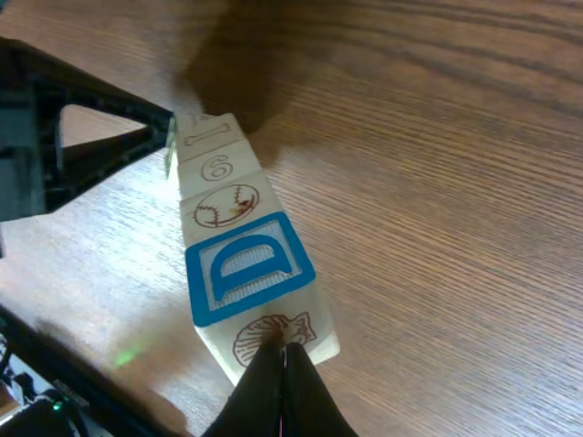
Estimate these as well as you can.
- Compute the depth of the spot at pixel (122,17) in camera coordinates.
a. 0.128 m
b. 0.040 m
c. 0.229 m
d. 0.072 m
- c
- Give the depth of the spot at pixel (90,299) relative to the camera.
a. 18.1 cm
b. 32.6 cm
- b
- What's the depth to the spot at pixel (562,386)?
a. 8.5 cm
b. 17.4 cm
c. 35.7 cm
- b
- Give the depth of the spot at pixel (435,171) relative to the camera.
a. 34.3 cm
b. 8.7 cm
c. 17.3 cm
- c
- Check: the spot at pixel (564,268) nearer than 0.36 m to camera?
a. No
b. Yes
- b
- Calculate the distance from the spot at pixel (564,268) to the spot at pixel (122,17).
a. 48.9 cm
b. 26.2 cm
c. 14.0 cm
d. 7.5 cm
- b
